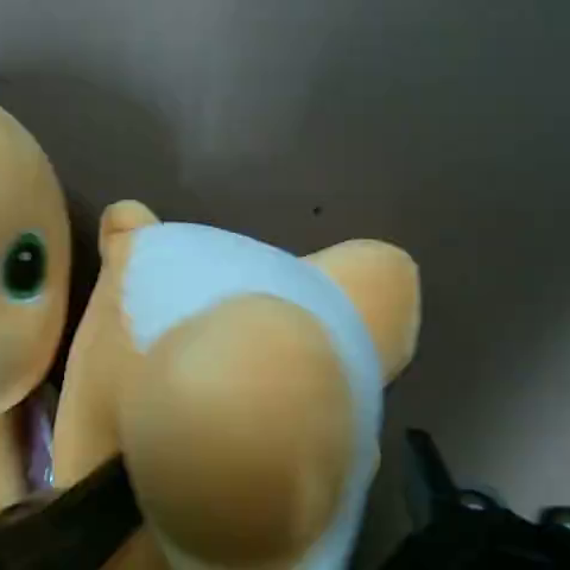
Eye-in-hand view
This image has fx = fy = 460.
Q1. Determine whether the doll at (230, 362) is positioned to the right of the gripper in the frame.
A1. No

